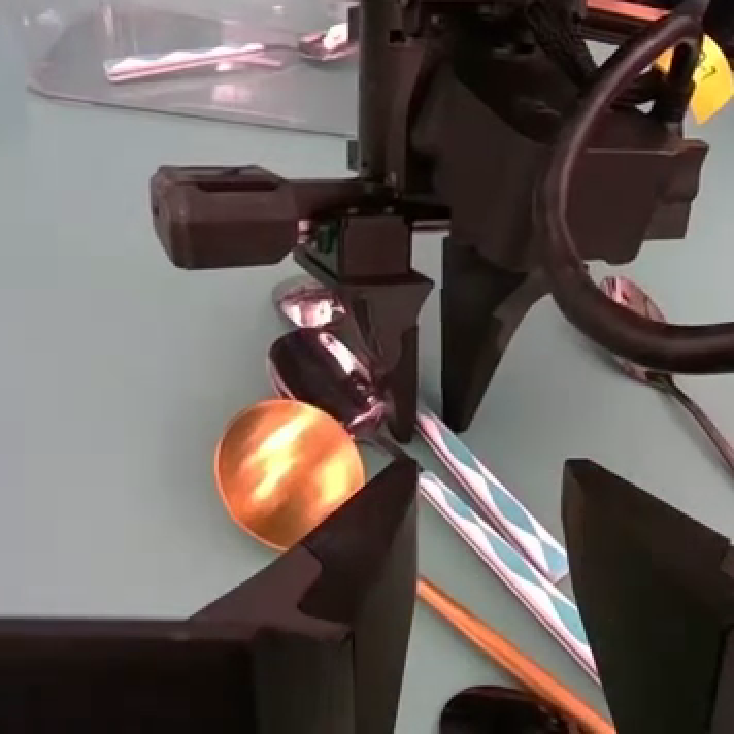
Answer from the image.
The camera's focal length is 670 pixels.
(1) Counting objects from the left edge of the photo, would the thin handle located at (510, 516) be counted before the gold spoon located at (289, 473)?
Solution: No
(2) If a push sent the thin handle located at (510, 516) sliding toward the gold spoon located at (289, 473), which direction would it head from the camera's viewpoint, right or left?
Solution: Left
